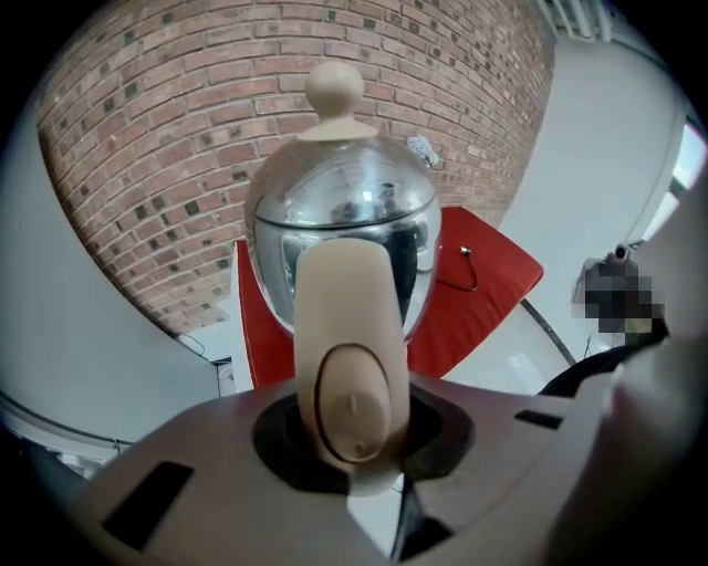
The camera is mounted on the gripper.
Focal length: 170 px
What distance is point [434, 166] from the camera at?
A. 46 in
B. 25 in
B.
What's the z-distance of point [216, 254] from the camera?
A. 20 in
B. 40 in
A.
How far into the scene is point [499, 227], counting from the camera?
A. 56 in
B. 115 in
A.
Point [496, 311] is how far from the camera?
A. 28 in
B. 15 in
B.
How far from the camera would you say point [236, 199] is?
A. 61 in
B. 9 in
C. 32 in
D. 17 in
D.
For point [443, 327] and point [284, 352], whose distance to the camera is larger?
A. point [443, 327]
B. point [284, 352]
A.
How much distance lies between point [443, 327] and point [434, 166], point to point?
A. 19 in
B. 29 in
B.
